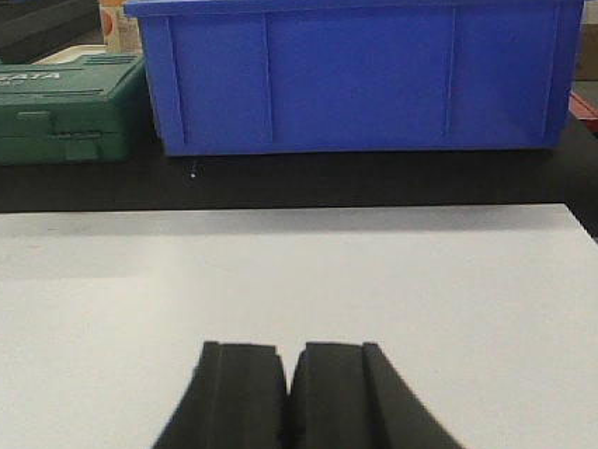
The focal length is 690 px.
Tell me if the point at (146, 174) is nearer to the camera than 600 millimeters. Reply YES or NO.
NO
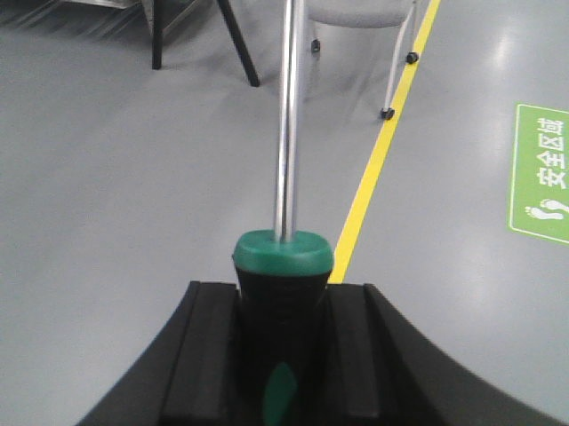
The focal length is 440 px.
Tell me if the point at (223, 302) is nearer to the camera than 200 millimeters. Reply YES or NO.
YES
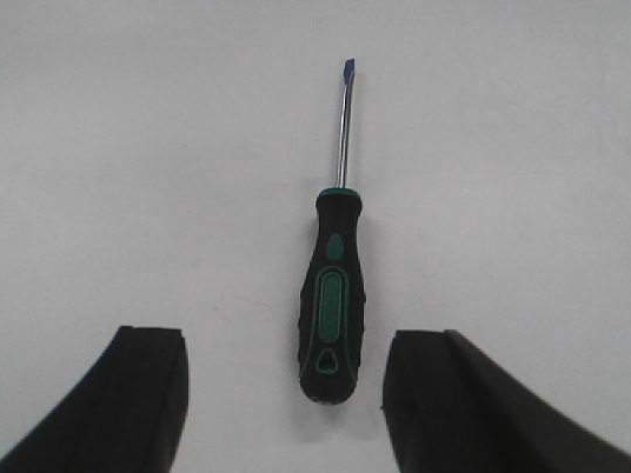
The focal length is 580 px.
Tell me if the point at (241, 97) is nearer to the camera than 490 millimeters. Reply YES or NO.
YES
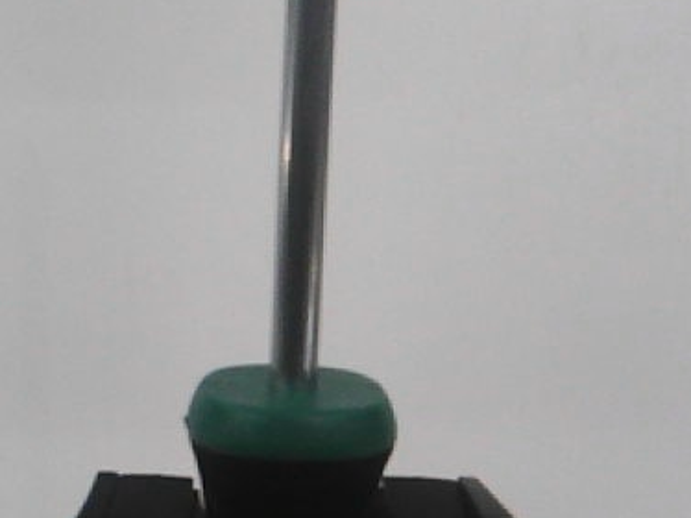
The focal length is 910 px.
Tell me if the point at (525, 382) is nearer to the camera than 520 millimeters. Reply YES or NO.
YES
